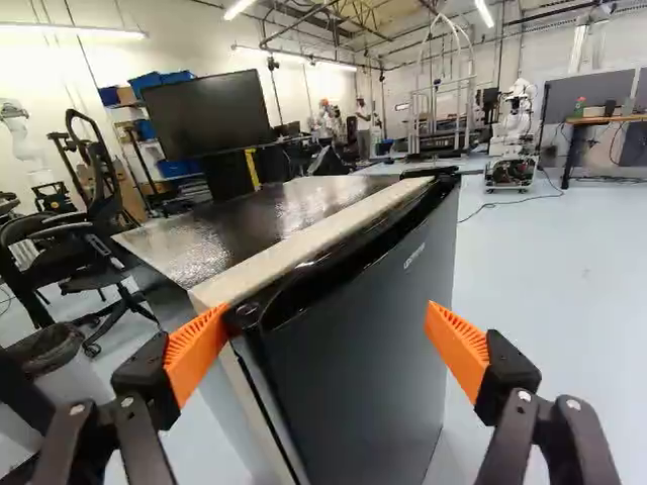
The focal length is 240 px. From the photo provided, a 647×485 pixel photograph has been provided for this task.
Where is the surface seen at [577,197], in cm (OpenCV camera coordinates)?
(249.7, -57.4, 241.4)

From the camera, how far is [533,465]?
644 millimetres

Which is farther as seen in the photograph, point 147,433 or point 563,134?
point 563,134

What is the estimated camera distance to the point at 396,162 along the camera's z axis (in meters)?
6.45

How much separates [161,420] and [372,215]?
0.25 meters

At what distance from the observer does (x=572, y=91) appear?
2.59m

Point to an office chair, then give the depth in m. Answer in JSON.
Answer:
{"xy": [97, 244], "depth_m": 1.142}

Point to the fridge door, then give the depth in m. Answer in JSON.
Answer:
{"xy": [374, 354], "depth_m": 0.271}

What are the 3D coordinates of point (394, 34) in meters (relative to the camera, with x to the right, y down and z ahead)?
(1.803, -6.488, 7.014)

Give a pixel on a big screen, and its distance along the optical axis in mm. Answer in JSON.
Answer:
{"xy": [208, 111], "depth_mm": 3198}

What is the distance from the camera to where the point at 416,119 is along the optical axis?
6.37 meters

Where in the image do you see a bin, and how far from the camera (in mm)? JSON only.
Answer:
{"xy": [71, 385], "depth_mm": 854}

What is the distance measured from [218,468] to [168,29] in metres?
6.50

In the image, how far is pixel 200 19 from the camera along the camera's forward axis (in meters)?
4.58

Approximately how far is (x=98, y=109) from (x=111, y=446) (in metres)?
5.62

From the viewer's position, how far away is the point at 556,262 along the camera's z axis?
1.51 metres

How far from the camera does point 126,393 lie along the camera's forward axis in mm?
101

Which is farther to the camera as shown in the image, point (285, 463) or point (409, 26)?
point (409, 26)

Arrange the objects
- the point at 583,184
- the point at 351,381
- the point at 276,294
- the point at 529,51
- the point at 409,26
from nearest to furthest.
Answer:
the point at 276,294
the point at 351,381
the point at 583,184
the point at 529,51
the point at 409,26

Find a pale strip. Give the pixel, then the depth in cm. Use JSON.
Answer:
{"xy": [312, 244], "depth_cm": 23.2}

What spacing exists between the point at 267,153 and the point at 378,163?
355.9 centimetres

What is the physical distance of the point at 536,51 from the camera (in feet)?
18.69
